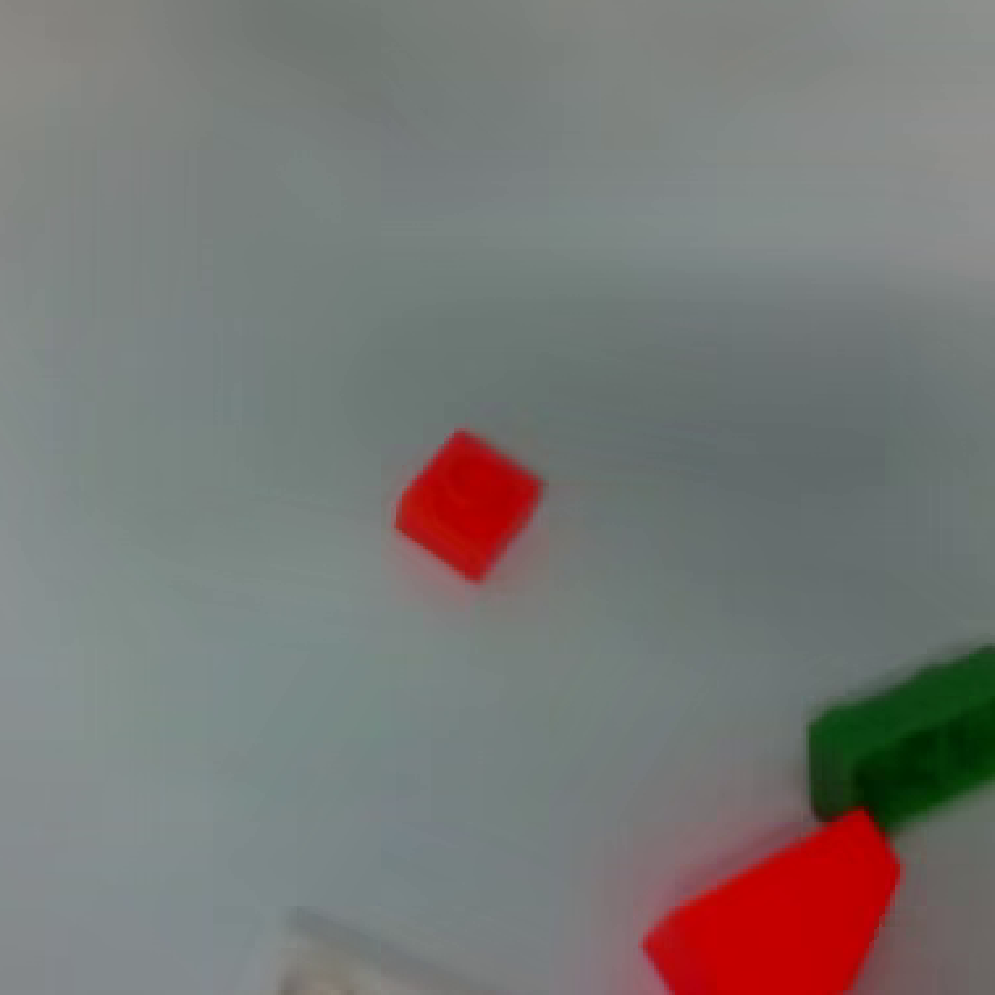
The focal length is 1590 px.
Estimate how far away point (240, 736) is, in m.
0.22
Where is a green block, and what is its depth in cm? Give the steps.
Location: (925, 731)
Edges: (898, 680), (949, 801)
Size in the image = sqrt((949 - 898)^2 + (801 - 680)^2) = 131 px
True size ≈ 1.8 cm
Distance = focal length * true size / size in the image = 1590 * 1.8 / 131 = 21.8 cm
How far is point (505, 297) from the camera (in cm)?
25.7
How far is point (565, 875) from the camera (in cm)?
21.9
